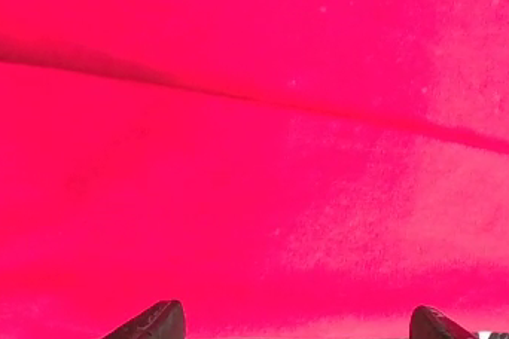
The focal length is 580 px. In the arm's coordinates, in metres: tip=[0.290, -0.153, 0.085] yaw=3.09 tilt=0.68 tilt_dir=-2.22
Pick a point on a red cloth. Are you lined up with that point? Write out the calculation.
Red cloth: pixel (299, 110)
Going straight down, the gripper lands at: (219, 240)
Error right in the image ~ 0.031 m
Error up in the image ~ 0.045 m
Image right, in the arm's axes = (cos(yaw), sin(yaw)) = (cos(3.09), sin(3.09)) = (-0.999, 0.052)
Image up, in the arm's axes = (-sin(yaw), cos(yaw)) = (-0.052, -0.999)
Move = error right * image right + error up * image up = 0.031 * (-0.999, 0.052) + 0.045 * (-0.052, -0.999) = (-0.033, -0.043) m
Target = tip + move = (0.290, -0.153) + (-0.033, -0.043) = (0.257, -0.196) m
Length of the move = sqrt((-0.033)**2 + (-0.043)**2) = 0.054 m
Lined up (within 0.02 m)? 0.054 >= 0.02, so no
